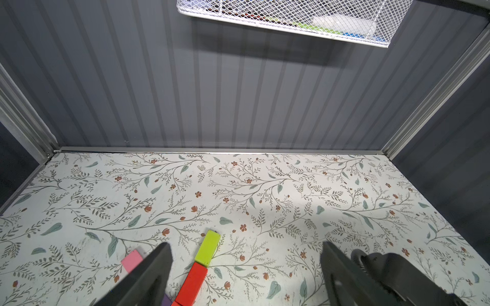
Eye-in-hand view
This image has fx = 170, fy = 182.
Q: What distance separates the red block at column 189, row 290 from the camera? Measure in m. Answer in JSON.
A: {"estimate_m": 0.298}
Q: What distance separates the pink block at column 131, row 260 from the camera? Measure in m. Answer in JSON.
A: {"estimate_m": 0.318}
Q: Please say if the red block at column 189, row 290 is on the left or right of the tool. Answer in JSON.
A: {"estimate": "left"}
